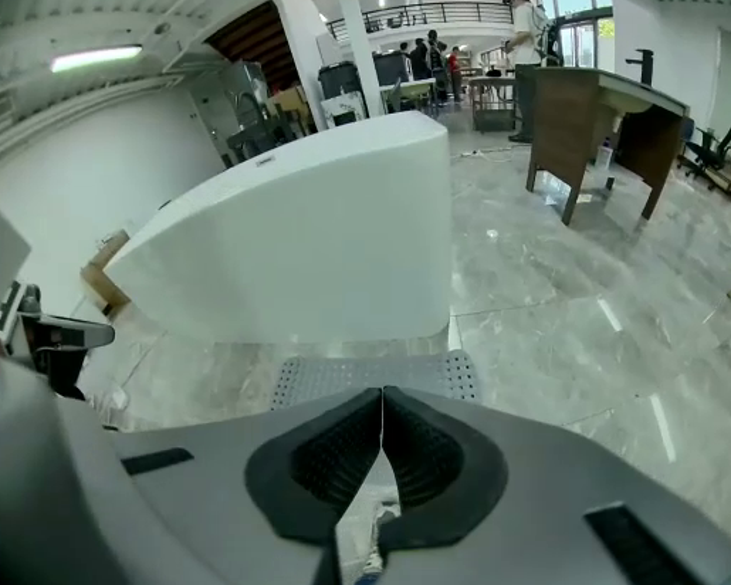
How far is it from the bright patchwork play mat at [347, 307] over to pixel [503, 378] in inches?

not in this picture

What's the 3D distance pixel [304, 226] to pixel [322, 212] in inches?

2.0 inches

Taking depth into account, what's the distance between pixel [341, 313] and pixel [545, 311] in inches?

26.8 inches

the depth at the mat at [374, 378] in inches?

24.8 inches

